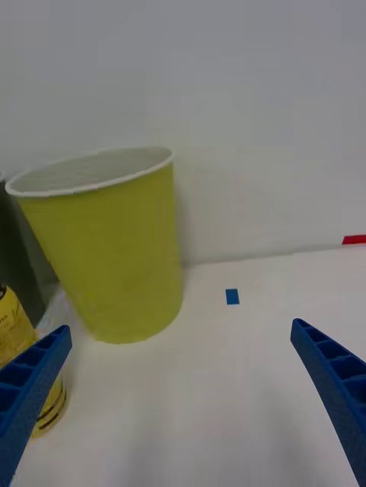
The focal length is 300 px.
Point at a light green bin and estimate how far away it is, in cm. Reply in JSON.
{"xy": [114, 243], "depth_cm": 32.5}
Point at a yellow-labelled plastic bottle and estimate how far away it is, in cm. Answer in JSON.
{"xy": [12, 329], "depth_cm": 26.1}
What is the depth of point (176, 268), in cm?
42.1
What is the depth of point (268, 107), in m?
0.428
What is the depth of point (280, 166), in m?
0.473
